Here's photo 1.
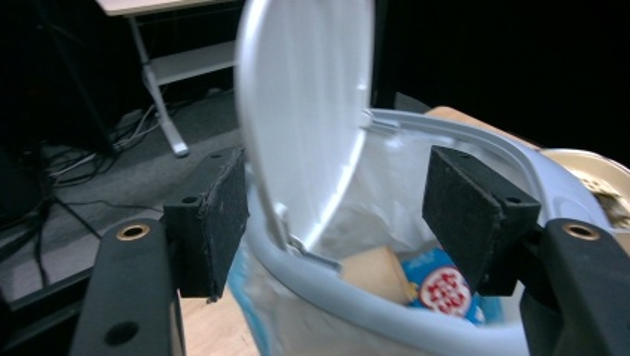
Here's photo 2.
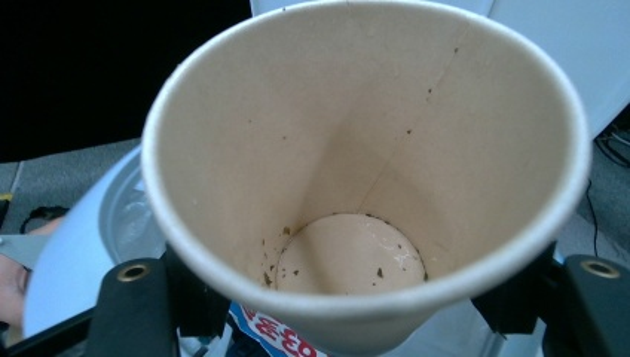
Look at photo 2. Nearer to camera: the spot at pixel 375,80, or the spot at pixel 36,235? The spot at pixel 375,80
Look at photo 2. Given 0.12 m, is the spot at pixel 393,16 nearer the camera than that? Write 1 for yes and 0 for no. 1
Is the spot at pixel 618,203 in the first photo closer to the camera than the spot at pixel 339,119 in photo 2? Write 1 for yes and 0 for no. 0
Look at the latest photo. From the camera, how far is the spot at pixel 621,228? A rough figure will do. 1.2 m
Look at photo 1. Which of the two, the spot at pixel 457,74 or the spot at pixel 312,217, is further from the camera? The spot at pixel 457,74
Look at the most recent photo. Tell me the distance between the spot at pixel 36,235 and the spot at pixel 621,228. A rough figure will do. 1.7 m
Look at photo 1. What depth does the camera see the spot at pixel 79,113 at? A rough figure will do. 1.4 m
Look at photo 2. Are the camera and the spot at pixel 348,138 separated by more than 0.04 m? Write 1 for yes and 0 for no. 1
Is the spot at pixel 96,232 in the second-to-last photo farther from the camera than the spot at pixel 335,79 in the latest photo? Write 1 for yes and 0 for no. 1
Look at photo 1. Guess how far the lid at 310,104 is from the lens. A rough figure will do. 0.2 m
